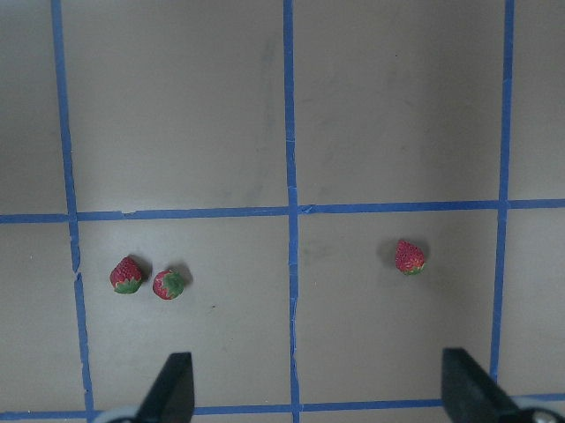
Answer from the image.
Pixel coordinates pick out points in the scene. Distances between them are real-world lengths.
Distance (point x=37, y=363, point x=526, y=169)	0.60 m
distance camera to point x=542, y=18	0.43 m
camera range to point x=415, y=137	0.45 m
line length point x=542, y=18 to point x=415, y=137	0.18 m
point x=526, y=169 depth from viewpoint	0.46 m
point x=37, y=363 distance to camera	0.47 m
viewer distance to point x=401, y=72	0.44 m
